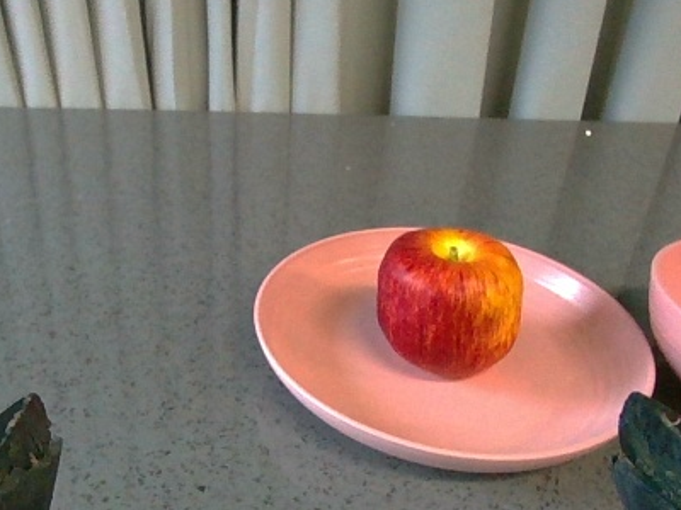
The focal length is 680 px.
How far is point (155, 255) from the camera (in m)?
0.449
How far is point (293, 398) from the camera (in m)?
0.328
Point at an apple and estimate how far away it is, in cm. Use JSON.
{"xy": [450, 300], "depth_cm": 30.4}
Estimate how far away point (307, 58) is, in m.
0.688
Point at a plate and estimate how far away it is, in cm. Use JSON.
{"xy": [331, 356], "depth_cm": 35.0}
